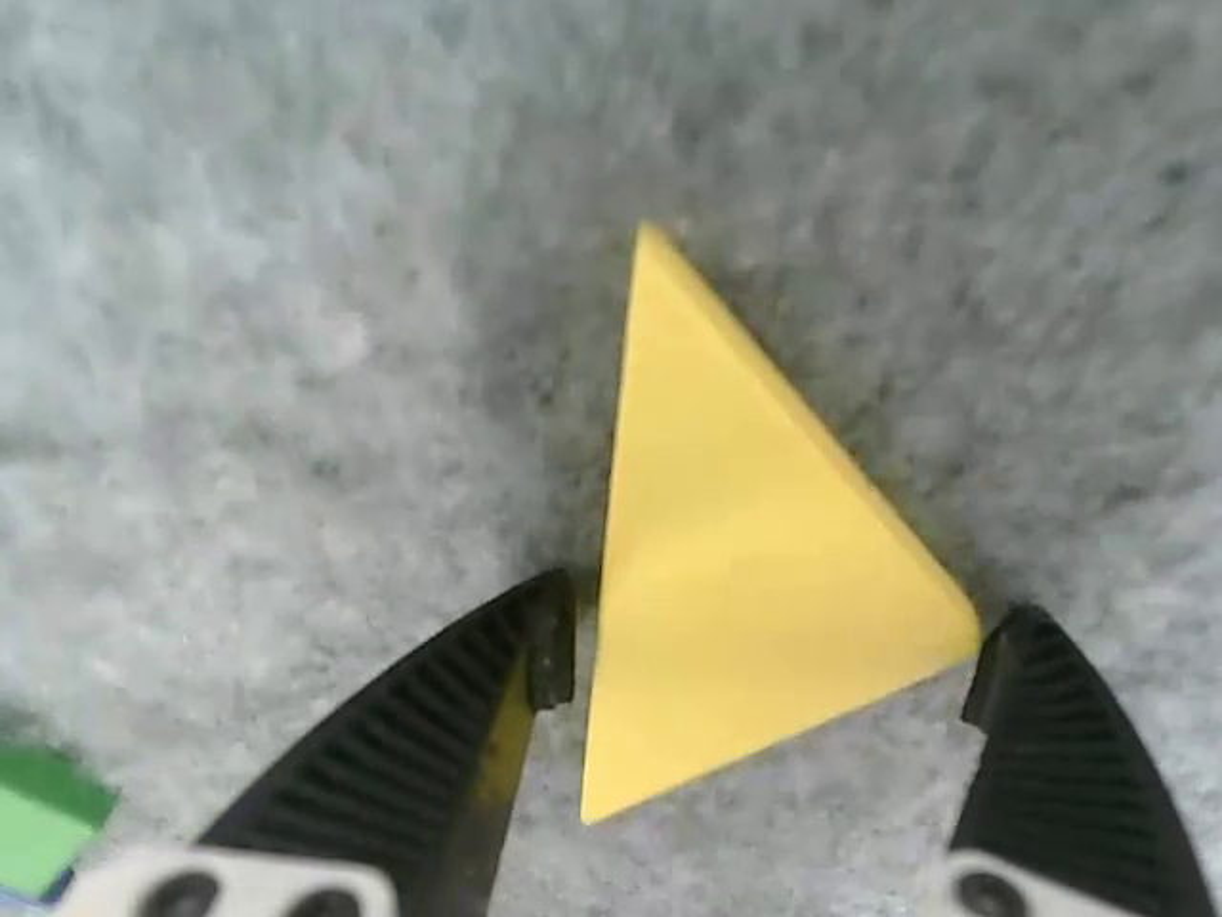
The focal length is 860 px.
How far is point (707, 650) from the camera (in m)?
0.116
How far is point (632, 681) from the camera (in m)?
0.120
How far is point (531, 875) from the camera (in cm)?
16.8
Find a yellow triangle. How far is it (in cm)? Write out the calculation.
Location: (770, 602)
Endpoints: (608, 522), (926, 551)
Span in pixels = √((926 − 608)² + (551 − 522)²) = 319 px
Actual span ≈ 4.0 cm
Depth = focal length × actual span ÷ span in pixels = 860 × 4.0 ÷ 319 = 10.8 cm
